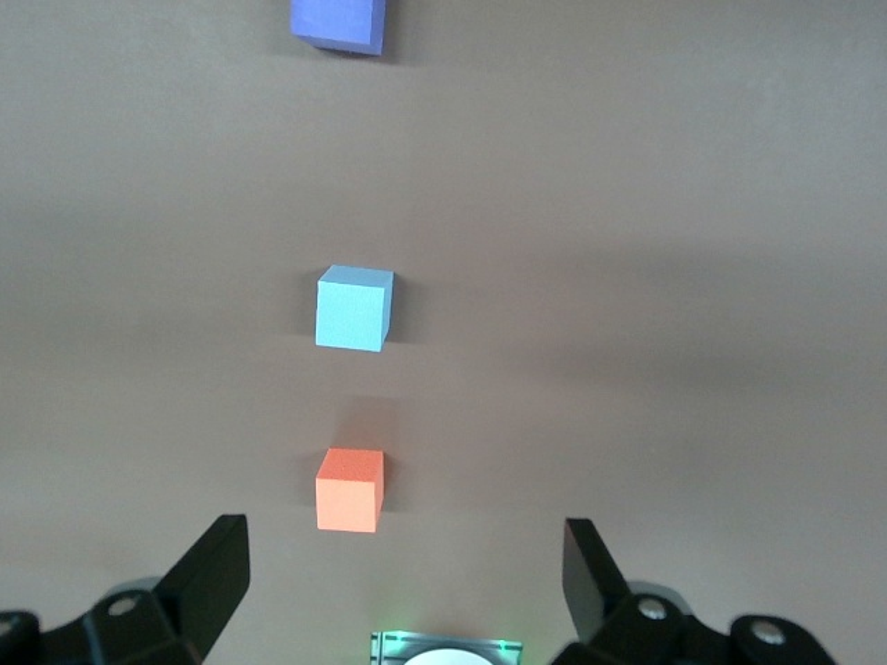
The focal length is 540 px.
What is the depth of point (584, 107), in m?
0.46
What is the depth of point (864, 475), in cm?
58.9
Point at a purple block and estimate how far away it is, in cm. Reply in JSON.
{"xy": [340, 22], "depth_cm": 39.3}
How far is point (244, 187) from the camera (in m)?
0.49
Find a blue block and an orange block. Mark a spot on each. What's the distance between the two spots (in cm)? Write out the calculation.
Blue block: at (354, 309), depth ≈ 46.7 cm
Orange block: at (349, 488), depth ≈ 54.0 cm
Offset in the image plane ≈ 17.8 cm
Depth offset = 54.0 - 46.7 = 7.3 cm
Straight-line distance = √(offset in the image plane² + depth offset²) = √(17.8² + 7.3²) = 19.2 cm
